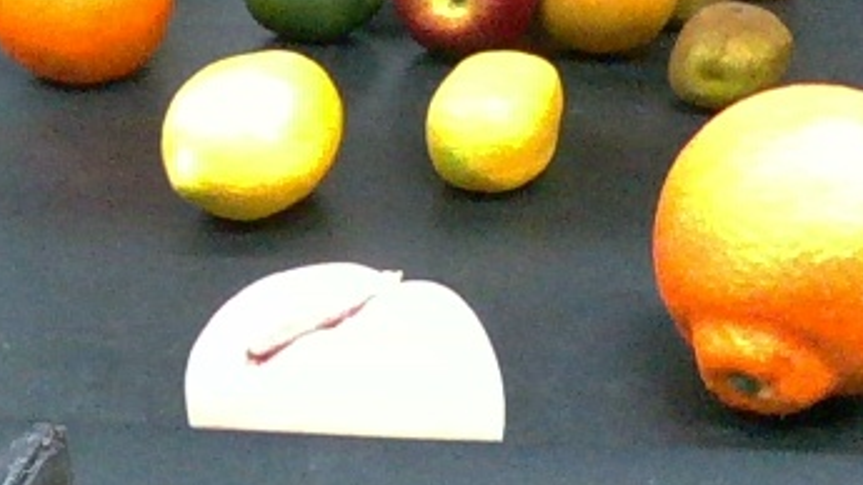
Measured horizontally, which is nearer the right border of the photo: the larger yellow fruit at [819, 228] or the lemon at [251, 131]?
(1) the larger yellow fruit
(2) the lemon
1
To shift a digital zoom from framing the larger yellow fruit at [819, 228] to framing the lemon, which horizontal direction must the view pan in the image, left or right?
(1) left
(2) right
1
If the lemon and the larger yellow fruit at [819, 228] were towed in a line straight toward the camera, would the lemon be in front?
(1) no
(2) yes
1
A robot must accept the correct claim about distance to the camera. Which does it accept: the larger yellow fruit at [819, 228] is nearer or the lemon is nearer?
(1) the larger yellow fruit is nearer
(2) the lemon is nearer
1
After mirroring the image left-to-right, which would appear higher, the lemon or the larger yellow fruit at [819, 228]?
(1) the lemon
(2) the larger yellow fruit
1
